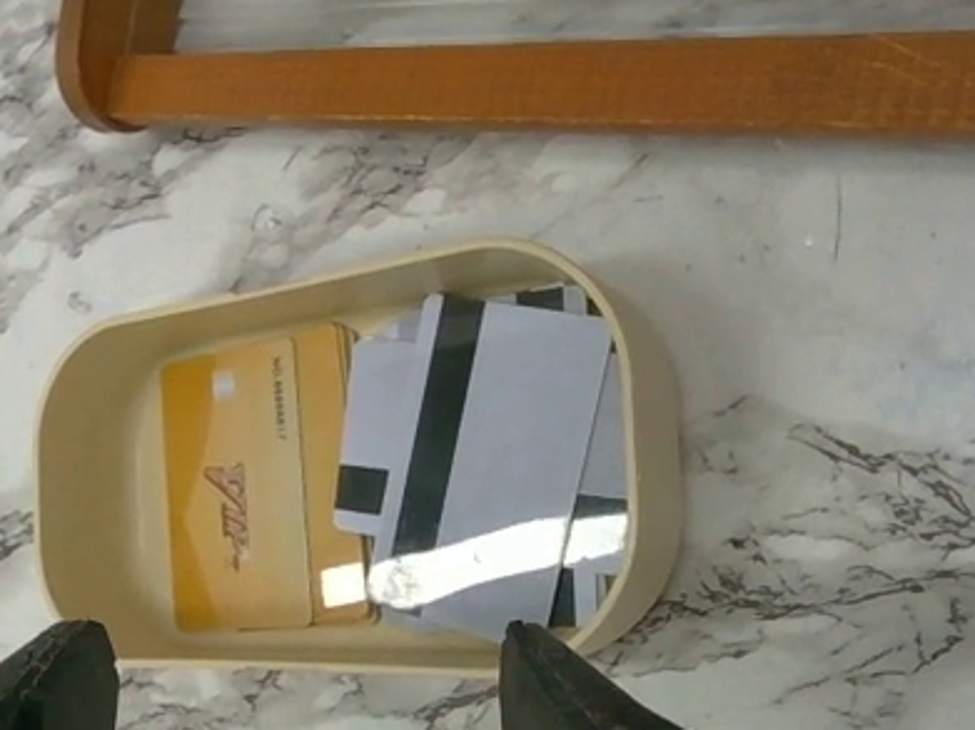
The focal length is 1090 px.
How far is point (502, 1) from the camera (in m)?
0.284
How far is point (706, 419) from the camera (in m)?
0.263
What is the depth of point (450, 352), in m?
0.288
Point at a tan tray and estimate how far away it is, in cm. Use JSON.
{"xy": [96, 449], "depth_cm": 34.5}
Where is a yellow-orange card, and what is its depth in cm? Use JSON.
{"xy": [228, 394], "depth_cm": 33.4}
